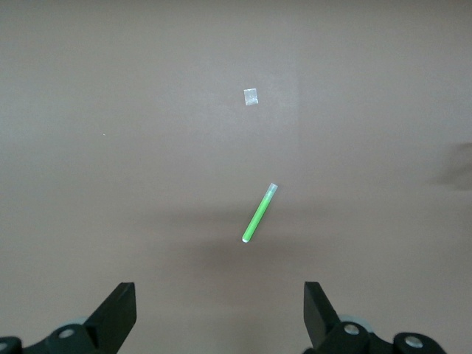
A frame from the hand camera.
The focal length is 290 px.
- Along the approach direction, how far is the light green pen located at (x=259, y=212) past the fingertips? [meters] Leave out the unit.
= 0.399
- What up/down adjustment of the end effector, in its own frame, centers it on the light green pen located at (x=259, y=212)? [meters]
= down 0.037
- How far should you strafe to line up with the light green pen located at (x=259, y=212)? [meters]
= right 0.052
